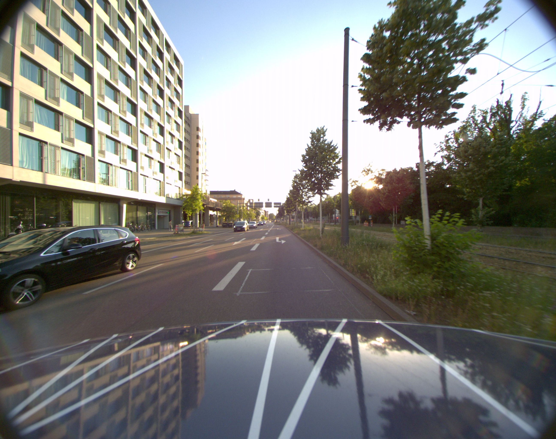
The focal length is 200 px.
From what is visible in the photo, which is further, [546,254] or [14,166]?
[14,166]

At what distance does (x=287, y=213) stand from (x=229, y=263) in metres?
46.6

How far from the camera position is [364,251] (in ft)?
24.8

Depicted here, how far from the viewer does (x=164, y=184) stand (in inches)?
1183

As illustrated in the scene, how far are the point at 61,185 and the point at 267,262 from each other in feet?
63.4

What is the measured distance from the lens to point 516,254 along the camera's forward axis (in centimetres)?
784

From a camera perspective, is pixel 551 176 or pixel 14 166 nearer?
pixel 14 166

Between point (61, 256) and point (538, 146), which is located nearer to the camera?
point (61, 256)

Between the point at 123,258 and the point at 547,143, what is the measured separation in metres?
33.3

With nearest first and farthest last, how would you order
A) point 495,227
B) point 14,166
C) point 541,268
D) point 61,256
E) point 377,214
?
point 61,256 → point 541,268 → point 14,166 → point 495,227 → point 377,214

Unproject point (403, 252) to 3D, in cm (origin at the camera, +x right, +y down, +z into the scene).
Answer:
(251, 63, 394)

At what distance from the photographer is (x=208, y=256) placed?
963 cm

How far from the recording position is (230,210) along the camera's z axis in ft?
146

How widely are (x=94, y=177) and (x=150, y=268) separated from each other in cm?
1803

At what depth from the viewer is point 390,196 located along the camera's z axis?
2369 cm

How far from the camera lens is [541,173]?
17947mm

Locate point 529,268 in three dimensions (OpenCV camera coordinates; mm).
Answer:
(7390, 1367, 5772)

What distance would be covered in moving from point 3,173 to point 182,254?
44.1 feet

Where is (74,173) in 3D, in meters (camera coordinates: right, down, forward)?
(-17.99, -4.24, 17.22)

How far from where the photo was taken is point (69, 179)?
16.7 m

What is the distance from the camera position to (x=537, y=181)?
18714 millimetres

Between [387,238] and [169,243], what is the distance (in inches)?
676

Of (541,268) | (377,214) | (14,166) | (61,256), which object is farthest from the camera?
(377,214)
